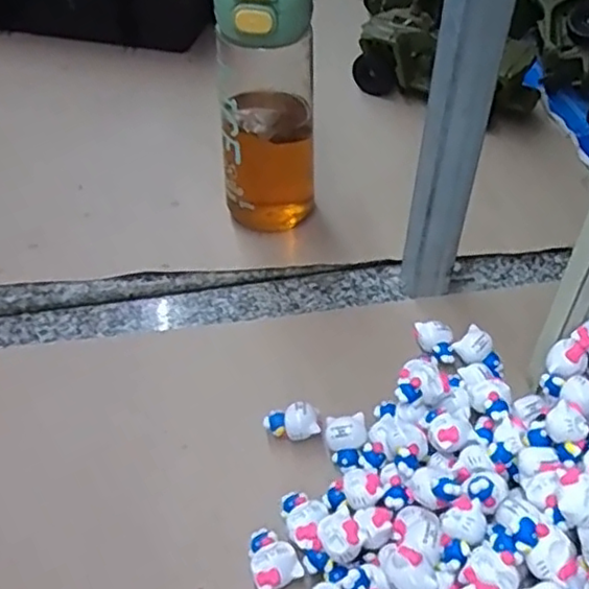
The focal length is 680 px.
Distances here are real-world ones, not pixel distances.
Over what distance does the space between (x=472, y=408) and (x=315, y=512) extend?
121 mm

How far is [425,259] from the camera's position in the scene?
49.7 cm

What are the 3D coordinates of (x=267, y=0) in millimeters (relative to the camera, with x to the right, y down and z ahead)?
(-17, -186, 423)

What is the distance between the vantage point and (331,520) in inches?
14.60

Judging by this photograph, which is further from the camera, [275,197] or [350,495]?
[275,197]

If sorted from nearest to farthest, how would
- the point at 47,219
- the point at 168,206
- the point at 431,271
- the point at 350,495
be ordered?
1. the point at 350,495
2. the point at 431,271
3. the point at 168,206
4. the point at 47,219

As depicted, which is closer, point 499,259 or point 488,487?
point 488,487

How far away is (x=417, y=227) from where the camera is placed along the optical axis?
19.22 inches

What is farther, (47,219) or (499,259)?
(47,219)

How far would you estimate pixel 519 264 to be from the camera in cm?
54.8

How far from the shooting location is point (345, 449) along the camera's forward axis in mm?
416

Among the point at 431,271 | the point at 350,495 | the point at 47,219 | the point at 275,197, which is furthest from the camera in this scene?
the point at 47,219

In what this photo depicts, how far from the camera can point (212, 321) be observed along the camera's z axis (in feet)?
1.680

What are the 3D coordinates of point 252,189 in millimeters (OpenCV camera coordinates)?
(-34, -86, 556)

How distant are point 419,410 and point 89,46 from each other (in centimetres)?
62.6

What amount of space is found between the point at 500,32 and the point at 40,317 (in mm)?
369

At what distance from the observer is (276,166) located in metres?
0.541

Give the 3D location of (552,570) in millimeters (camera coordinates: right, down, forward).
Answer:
(119, 127, 311)

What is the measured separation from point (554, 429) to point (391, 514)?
0.331 feet

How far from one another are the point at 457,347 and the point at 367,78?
1.265ft

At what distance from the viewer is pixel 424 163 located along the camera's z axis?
447mm

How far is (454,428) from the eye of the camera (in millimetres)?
393

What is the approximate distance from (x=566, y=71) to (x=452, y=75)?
379mm
